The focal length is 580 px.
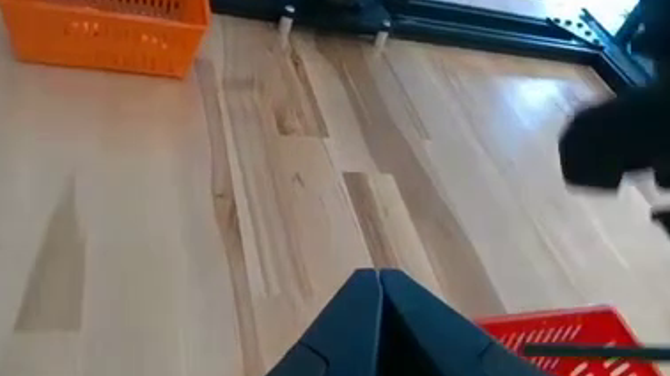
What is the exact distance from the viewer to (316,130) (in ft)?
1.569

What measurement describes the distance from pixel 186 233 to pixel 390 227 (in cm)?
14.6

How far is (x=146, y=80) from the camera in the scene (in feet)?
1.503

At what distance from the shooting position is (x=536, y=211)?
48.5cm

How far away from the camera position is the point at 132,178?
380mm

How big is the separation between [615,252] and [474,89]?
8.75 inches

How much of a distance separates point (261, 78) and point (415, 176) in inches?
6.34

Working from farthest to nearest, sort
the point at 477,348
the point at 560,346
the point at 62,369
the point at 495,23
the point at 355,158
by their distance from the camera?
1. the point at 495,23
2. the point at 355,158
3. the point at 560,346
4. the point at 62,369
5. the point at 477,348

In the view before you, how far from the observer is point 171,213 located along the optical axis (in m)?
0.369

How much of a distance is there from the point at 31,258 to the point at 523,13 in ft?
2.185

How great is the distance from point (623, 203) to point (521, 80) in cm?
18.9

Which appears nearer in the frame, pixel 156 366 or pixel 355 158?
pixel 156 366

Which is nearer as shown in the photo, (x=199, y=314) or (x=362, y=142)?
(x=199, y=314)

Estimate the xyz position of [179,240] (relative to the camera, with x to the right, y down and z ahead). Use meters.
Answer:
(-0.096, 0.032, 0.356)

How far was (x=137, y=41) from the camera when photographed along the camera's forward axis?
0.436 m

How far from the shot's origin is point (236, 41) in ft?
1.769

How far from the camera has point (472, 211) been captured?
1.510ft

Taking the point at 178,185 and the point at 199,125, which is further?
the point at 199,125

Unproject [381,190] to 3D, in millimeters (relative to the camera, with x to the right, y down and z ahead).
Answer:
(36, 2, 446)

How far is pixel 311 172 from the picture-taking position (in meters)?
0.437

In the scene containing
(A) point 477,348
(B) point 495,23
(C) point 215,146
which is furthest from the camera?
(B) point 495,23

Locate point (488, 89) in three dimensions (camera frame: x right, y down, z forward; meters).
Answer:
(0.164, -0.105, 0.616)

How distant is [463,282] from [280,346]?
0.144m
